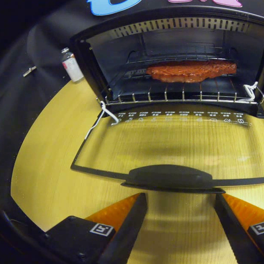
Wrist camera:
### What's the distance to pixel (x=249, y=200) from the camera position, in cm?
9.3 centimetres

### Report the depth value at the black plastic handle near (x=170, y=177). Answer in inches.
6.0 inches

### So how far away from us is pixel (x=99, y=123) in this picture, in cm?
27.5 centimetres

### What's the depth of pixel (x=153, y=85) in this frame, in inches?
10.7 inches

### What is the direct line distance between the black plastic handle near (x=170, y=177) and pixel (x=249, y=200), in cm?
10.1 centimetres

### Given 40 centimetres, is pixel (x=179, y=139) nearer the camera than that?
yes

